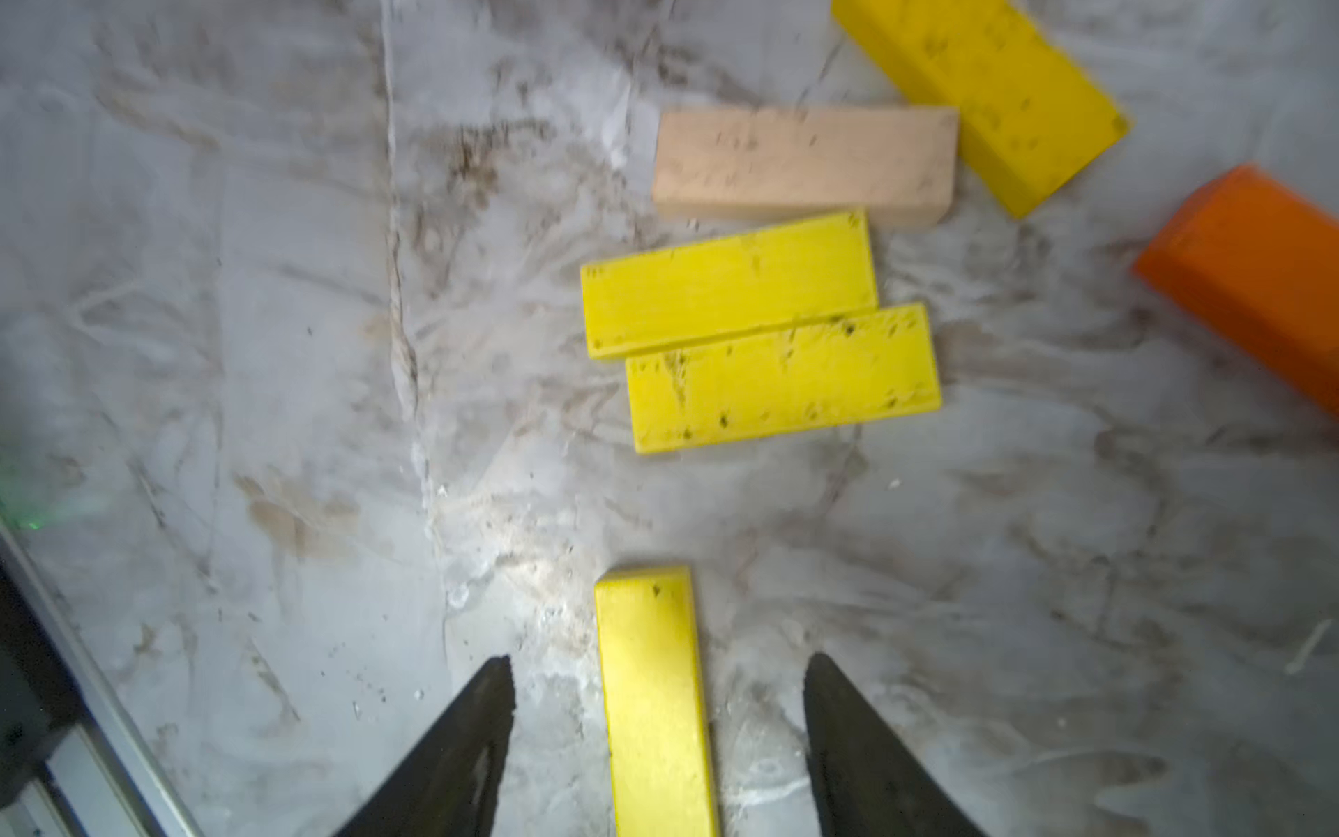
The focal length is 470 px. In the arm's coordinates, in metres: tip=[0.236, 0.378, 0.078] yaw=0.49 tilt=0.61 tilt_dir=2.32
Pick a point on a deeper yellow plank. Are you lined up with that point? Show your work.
Deeper yellow plank: pixel (848, 370)
Going straight down, the gripper lands at: (690, 618)
Error right in the image ≈ 0.047 m
Error up in the image ≈ 0.068 m
Image right, in the arm's axes = (cos(yaw), sin(yaw)) = (cos(0.49), sin(0.49)) = (0.882, 0.471)
Image up, in the arm's axes = (-sin(yaw), cos(yaw)) = (-0.471, 0.882)
Move = error right × image right + error up × image up = 0.047 × (0.882, 0.471) + 0.068 × (-0.471, 0.882) = (0.009, 0.082) m
Target = tip + move = (0.236, 0.378) + (0.009, 0.082) = (0.245, 0.460) m
Distance to move = √(0.009² + 0.082²) = 0.082 m
Lined up (within 0.02 m)? 0.082 ≥ 0.02, so no
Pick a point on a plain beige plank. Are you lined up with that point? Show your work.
Plain beige plank: pixel (769, 164)
Going straight down, the gripper lands at: (690, 618)
Error right in the image ≈ 0.026 m
Error up in the image ≈ 0.130 m
Image right, in the arm's axes = (cos(yaw), sin(yaw)) = (cos(0.49), sin(0.49)) = (0.882, 0.471)
Image up, in the arm's axes = (-sin(yaw), cos(yaw)) = (-0.471, 0.882)
Move = error right × image right + error up × image up = 0.026 × (0.882, 0.471) + 0.130 × (-0.471, 0.882) = (-0.038, 0.127) m
Target = tip + move = (0.236, 0.378) + (-0.038, 0.127) = (0.198, 0.505) m
Distance to move = √((-0.038)² + 0.127²) = 0.133 m
Lined up (within 0.02 m)? 0.133 ≥ 0.02, so no
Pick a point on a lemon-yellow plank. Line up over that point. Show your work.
Lemon-yellow plank: pixel (788, 274)
Going straight down, the gripper lands at: (690, 618)
Error right in the image ≈ 0.031 m
Error up in the image ≈ 0.097 m
Image right, in the arm's axes = (cos(yaw), sin(yaw)) = (cos(0.49), sin(0.49)) = (0.882, 0.471)
Image up, in the arm's axes = (-sin(yaw), cos(yaw)) = (-0.471, 0.882)
Move = error right × image right + error up × image up = 0.031 × (0.882, 0.471) + 0.097 × (-0.471, 0.882) = (-0.018, 0.100) m
Target = tip + move = (0.236, 0.378) + (-0.018, 0.100) = (0.218, 0.478) m
Distance to move = √((-0.018)² + 0.100²) = 0.102 m
Already lined up (within 0.02 m)? 0.102 ≥ 0.02, so no
